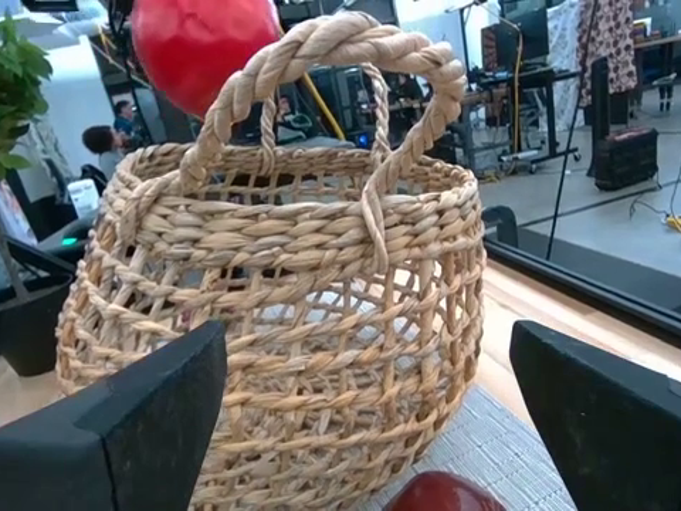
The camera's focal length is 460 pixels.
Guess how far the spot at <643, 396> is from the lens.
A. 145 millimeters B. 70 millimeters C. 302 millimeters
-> B
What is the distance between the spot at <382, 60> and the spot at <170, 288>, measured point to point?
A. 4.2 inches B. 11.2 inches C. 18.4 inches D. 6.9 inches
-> A
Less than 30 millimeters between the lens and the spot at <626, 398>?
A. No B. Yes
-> A
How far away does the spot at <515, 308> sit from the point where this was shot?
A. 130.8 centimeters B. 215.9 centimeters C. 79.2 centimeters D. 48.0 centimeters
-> D
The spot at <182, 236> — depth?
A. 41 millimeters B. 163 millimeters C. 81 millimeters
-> B
